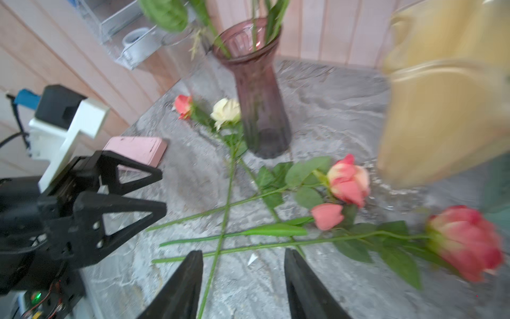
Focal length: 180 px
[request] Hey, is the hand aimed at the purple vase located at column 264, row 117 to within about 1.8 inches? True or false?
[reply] true
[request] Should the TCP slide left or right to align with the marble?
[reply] right
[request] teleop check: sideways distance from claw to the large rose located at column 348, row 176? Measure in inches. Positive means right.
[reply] 6.1
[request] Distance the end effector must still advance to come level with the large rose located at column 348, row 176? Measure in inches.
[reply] 6.6
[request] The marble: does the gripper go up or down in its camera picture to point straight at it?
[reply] up
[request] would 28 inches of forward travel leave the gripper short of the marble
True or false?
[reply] false
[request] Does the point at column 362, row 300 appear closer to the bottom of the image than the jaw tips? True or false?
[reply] true
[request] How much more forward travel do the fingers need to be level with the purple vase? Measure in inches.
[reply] 9.6
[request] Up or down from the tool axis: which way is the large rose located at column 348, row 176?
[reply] down
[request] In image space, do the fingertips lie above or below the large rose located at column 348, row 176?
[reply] below
